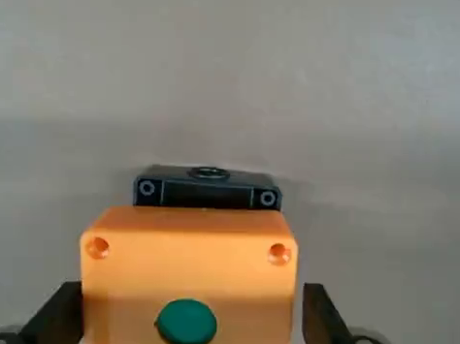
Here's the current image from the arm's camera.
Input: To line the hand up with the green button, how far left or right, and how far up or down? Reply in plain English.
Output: Go 0.2 centimeters to the left and 0.0 centimeters down.
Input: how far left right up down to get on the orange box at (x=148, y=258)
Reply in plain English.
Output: About 1.4 centimeters to the left and 2.2 centimeters up.
